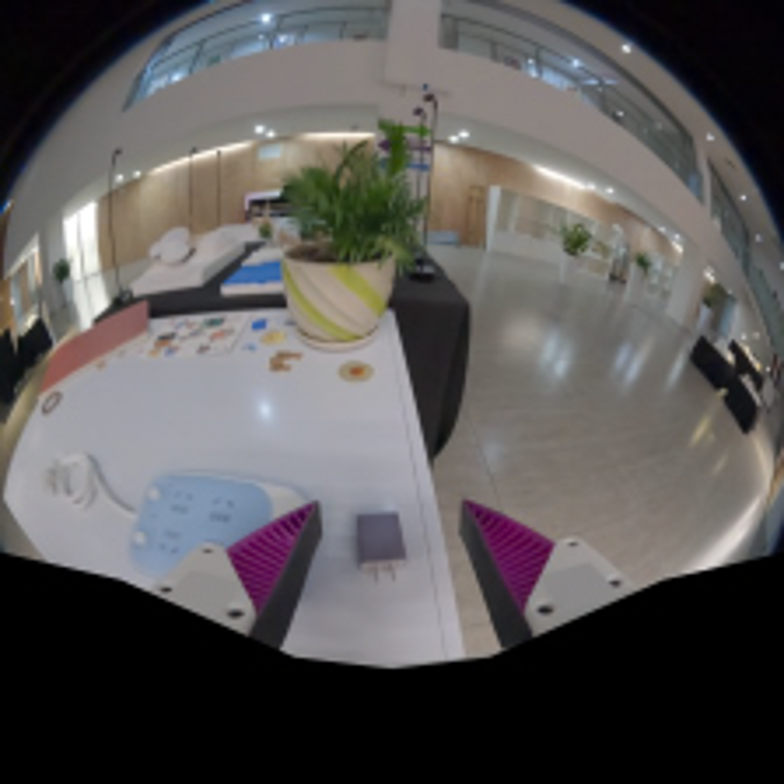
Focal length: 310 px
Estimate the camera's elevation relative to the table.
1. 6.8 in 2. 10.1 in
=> 2. 10.1 in
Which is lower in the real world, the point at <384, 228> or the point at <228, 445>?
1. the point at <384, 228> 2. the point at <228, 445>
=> 2. the point at <228, 445>
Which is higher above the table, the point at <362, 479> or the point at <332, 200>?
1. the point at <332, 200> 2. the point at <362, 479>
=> 1. the point at <332, 200>
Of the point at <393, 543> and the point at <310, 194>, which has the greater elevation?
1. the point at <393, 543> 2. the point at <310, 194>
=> 2. the point at <310, 194>
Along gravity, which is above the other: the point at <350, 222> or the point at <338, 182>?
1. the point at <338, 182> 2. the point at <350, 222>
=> 1. the point at <338, 182>
